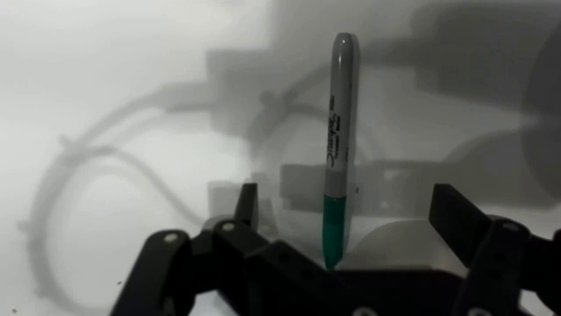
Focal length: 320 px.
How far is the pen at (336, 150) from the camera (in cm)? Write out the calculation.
Real size ≈ 1.2 cm
Edges: (327, 150), (348, 151)
Size in pixels = √((348 - 327)² + (151 - 150)²) = 21 px
Depth = focal length · real size / size in pixels = 320 · 1.2 / 21 = 18.3 cm
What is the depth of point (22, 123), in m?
0.178
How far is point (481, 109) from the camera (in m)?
0.189
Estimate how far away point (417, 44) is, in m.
0.175
